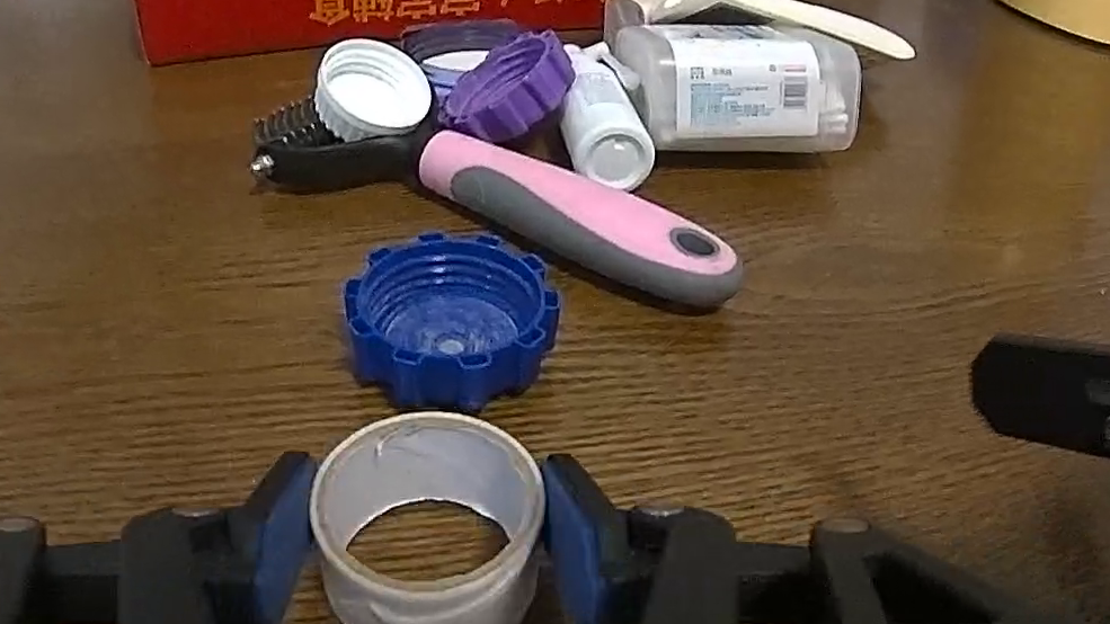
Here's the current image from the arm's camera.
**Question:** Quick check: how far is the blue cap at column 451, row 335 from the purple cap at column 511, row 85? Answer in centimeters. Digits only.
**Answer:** 12.1

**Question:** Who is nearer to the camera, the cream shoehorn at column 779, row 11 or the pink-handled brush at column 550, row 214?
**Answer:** pink-handled brush

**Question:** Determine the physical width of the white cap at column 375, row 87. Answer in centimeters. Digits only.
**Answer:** 4.2

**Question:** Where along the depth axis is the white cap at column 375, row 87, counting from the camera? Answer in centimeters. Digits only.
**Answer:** 28.8

